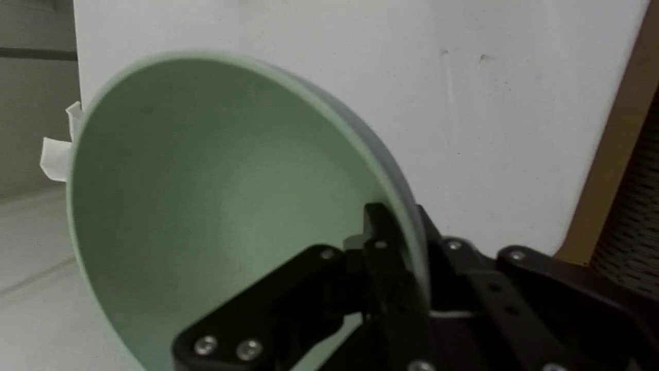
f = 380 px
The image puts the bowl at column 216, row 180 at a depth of 8.8 inches.
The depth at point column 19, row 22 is 32.7 inches.
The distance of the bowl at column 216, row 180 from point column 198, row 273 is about 2.4 inches.
